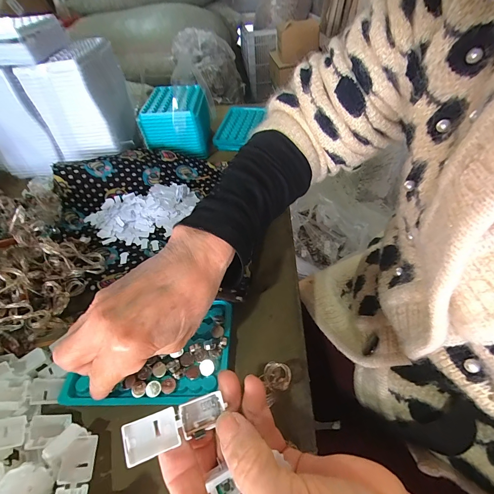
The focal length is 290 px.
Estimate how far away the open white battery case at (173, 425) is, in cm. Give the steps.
Edge pixels: (123, 449), (226, 403)
True size ≈ 6.3 cm
Size in the image = √((226 - 123)² + (449 - 403)²) = 113 px
Distance = focal length × true size / size in the image = 290 × 6.3 / 113 = 16.2 cm
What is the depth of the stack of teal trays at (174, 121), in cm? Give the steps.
Edge pixels: (136, 121), (210, 121)
True size ≈ 12.4 cm
Size in the image = 210 - 136 = 74 px
Distance = focal length × true size / size in the image = 290 × 12.4 / 74 = 48.6 cm
